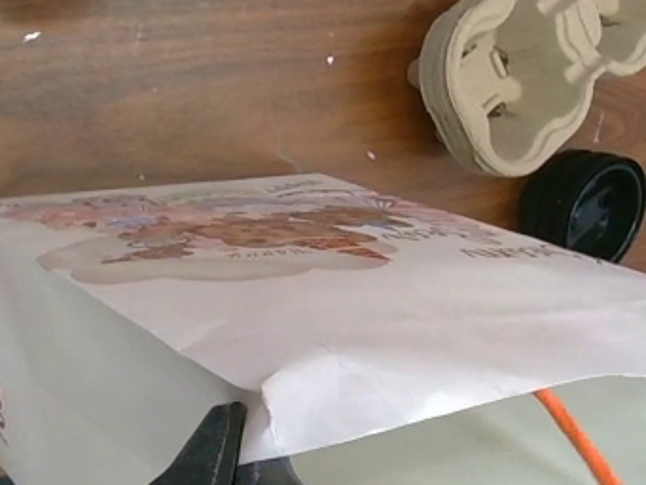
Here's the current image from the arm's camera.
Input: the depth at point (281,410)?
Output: 12.3 cm
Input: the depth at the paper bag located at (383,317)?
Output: 17.2 cm
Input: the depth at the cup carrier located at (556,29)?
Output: 46.6 cm
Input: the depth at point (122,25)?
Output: 39.1 cm
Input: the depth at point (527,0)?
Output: 46.1 cm
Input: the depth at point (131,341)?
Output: 17.8 cm
